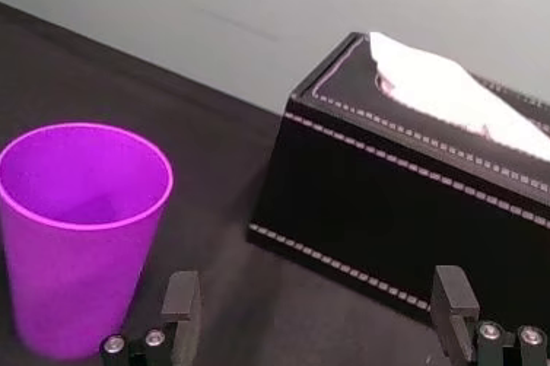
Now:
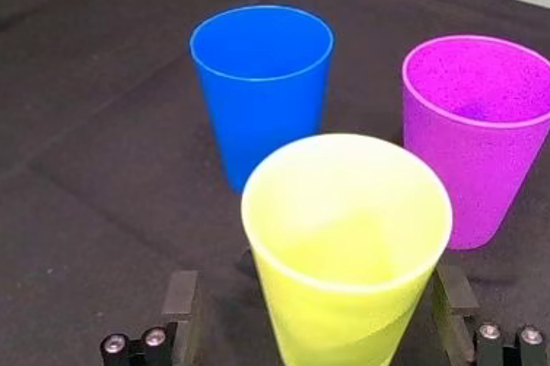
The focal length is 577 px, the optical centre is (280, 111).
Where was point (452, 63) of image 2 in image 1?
[75, 152]
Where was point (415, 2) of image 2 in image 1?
[111, 80]
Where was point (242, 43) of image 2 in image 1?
out of view
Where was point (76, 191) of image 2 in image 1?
out of view
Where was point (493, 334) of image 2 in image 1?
on the gripper
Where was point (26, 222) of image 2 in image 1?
out of view
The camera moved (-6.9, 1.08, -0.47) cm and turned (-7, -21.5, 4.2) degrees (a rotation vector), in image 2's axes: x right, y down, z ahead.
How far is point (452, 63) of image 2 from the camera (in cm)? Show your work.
Match in image 1: (75, 152)
Lens distortion: small
Without the rotation = (75, 152) rotated by (7, 21.5, -4.2) degrees = (301, 87)
Parallax in x = 301 - 452 = -151 px
Pixels from centre = 301 - 280 = 21 px
Depth = (focal length * move right - pixels from centre * move ahead) / parallax = (577 * (-6.9) - 21 * (-0.47)) / (-151) = (-3981.3 - (-9.87)) / (-151) = -3971.43 / (-151) = 26.3 cm
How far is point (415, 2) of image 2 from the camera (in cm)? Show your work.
Match in image 1: (111, 80)
Lens distortion: small
Without the rotation = (111, 80) rotated by (7, 21.5, -4.2) degrees = (327, 15)
Parallax in x = 327 - 415 = -88 px
Pixels from centre = 327 - 280 = 47 px
Depth = (focal length * move right - pixels from centre * move ahead) / parallax = (577 * (-6.9) - 47 * (-0.47)) / (-88) = (-3981.3 - (-22.09)) / (-88) = -3959.21 / (-88) = 45.0 cm
